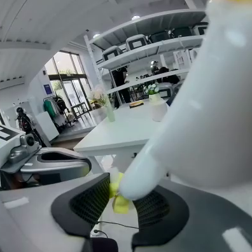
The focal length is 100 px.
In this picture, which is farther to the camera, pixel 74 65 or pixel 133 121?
pixel 74 65

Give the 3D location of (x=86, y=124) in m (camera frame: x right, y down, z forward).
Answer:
(-1.413, -0.063, 3.230)

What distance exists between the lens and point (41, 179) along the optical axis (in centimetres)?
10.1

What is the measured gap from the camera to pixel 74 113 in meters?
4.40

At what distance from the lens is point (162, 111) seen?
455mm

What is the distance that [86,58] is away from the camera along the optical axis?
5745 millimetres

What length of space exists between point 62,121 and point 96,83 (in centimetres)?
408.5

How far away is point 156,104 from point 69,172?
44.7 centimetres

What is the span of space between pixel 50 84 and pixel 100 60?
4.07 metres

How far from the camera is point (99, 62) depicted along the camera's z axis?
599.1 cm

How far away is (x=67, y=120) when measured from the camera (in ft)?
12.45

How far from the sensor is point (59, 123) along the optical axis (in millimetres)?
3458

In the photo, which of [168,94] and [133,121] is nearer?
[133,121]

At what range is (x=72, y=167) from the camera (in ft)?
0.40

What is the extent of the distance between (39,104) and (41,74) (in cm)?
143.1

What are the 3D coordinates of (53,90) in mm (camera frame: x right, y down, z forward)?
(-3283, -1646, 3597)

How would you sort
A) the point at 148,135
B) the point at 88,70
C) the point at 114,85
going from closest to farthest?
1. the point at 148,135
2. the point at 114,85
3. the point at 88,70

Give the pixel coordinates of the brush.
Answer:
(219, 97)
